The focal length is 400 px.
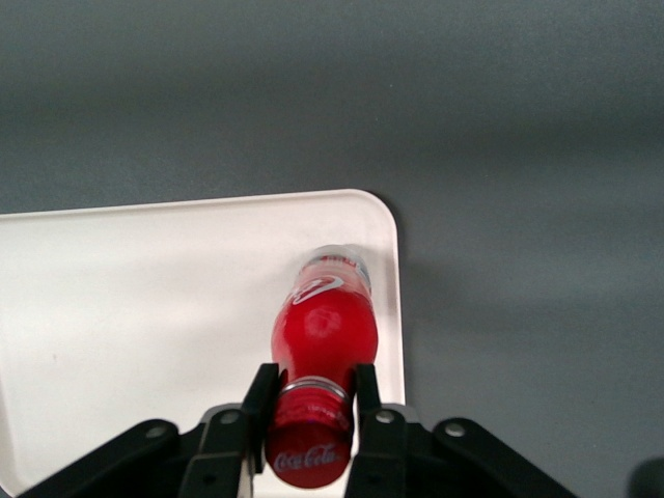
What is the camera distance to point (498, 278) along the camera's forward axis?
308 millimetres

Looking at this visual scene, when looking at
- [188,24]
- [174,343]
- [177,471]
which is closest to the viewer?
[177,471]

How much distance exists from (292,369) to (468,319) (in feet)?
0.66

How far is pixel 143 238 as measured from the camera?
0.33 meters

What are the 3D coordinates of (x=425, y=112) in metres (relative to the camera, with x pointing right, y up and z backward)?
(0.066, 0.102, -0.296)

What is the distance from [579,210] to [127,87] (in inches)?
14.21

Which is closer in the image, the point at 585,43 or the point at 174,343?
the point at 585,43

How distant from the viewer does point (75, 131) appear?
32.3 cm

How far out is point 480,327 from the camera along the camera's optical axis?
0.32 metres

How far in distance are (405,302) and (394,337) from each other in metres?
0.03

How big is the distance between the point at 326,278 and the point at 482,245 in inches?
6.02

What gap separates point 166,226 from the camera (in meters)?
0.33

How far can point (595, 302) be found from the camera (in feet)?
1.00

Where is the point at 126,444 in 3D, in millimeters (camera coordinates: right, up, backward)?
(-52, -48, -97)

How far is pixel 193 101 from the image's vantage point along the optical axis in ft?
1.02

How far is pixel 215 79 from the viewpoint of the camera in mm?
306

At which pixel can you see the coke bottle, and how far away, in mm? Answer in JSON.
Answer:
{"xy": [322, 331], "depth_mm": 171}

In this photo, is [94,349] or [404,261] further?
[94,349]
